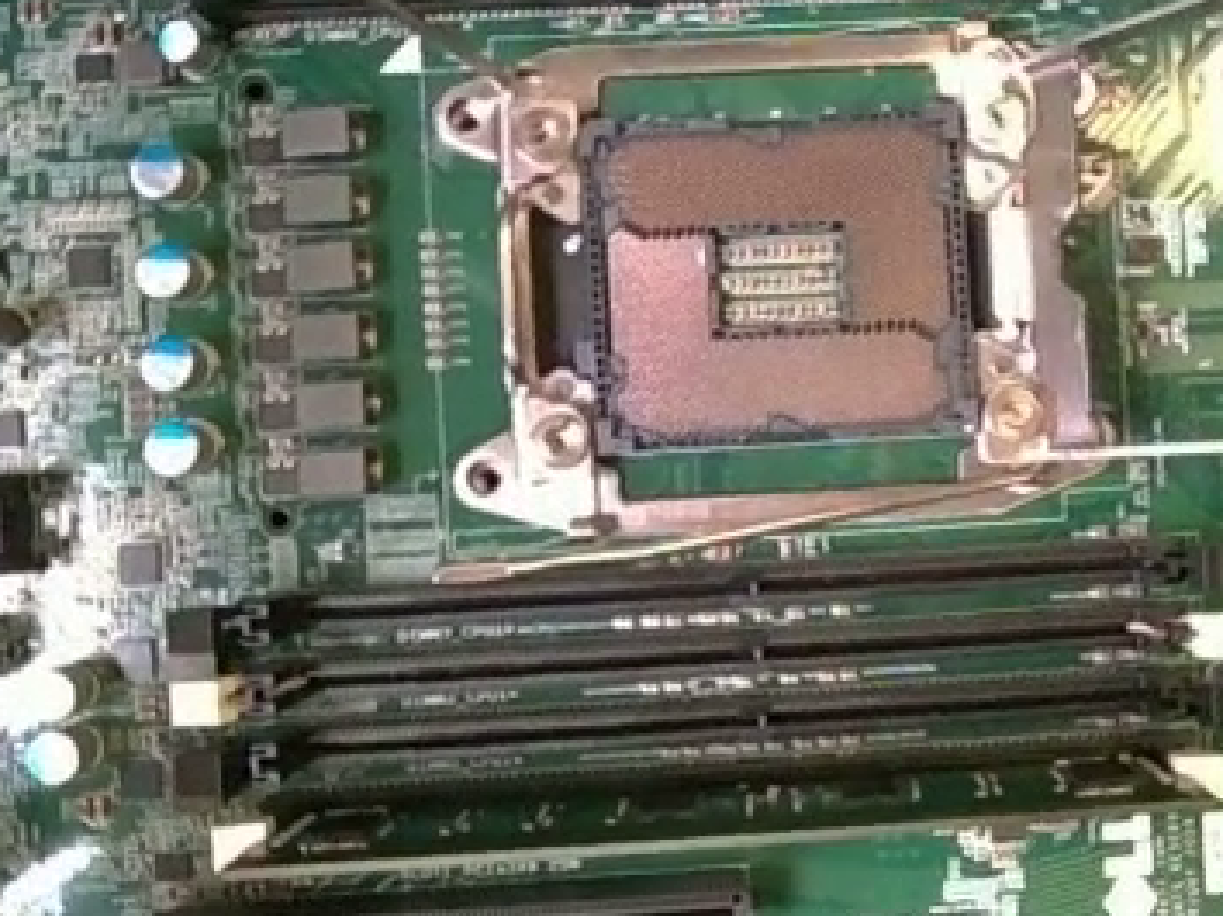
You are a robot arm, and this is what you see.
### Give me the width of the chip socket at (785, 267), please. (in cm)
5.9 cm or so.

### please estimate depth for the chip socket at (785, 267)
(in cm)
About 21.4 cm from the camera.

